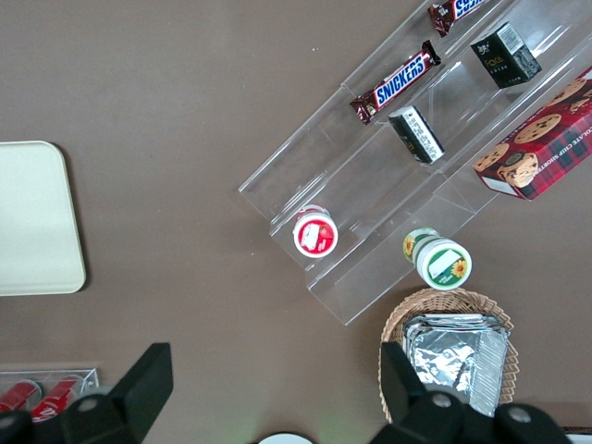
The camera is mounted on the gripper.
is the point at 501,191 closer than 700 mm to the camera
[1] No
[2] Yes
2
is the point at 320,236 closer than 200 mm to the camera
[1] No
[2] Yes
1
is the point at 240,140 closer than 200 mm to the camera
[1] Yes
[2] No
2
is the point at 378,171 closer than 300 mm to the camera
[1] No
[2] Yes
1
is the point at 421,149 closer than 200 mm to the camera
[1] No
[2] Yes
1
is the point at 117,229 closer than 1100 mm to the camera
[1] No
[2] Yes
2
